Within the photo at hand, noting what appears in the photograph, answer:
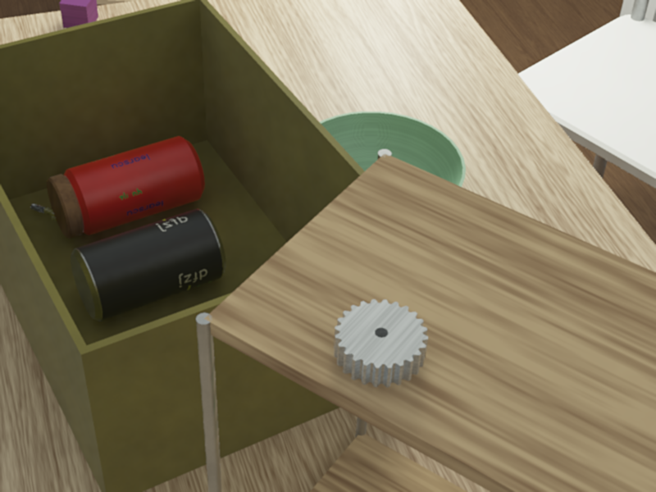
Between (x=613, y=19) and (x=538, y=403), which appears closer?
(x=538, y=403)

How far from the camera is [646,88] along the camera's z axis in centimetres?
201.6

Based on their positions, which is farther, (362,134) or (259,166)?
(362,134)

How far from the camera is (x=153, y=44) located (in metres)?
1.041

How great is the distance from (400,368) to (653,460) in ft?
0.411

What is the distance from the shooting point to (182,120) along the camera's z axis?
43.89 inches

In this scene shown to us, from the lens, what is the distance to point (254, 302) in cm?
57.8

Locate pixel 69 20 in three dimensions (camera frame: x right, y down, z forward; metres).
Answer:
(-0.308, -0.268, 1.298)

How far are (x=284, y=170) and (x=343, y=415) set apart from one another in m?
0.231

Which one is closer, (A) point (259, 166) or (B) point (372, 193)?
(B) point (372, 193)

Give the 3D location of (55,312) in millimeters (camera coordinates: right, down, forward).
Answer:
(-186, 46, 744)

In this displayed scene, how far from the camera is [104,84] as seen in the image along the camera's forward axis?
40.95 inches

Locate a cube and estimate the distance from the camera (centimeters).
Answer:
(78, 12), 128.8 centimeters

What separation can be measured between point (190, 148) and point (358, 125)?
0.606ft

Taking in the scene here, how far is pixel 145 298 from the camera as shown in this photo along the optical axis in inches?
36.85

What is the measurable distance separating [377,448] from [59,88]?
17.81 inches

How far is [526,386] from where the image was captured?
541 millimetres

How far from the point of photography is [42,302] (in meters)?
0.785
